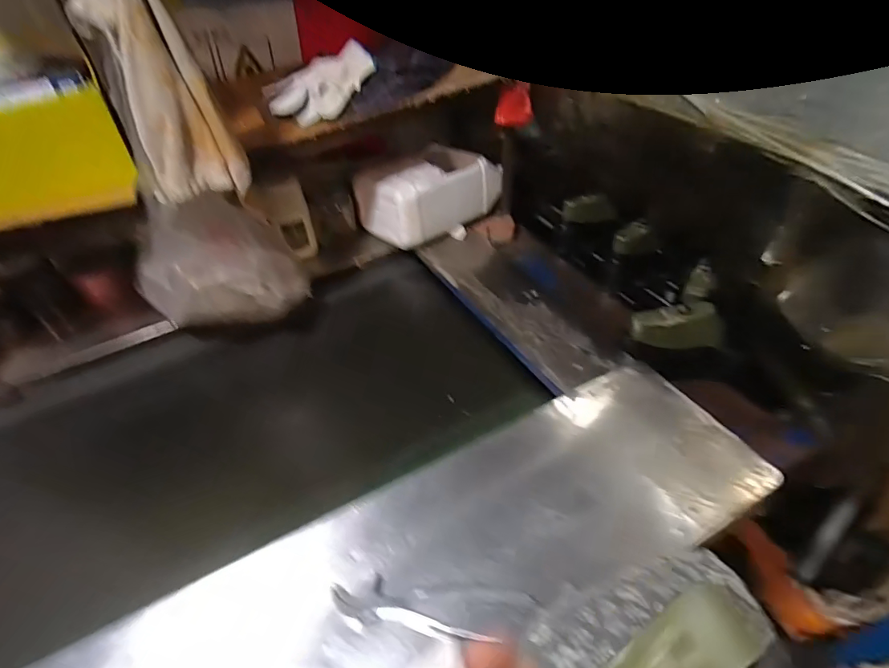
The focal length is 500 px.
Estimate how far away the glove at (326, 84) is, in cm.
78.0
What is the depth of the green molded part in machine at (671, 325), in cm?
72.2
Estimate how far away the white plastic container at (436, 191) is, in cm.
101.2
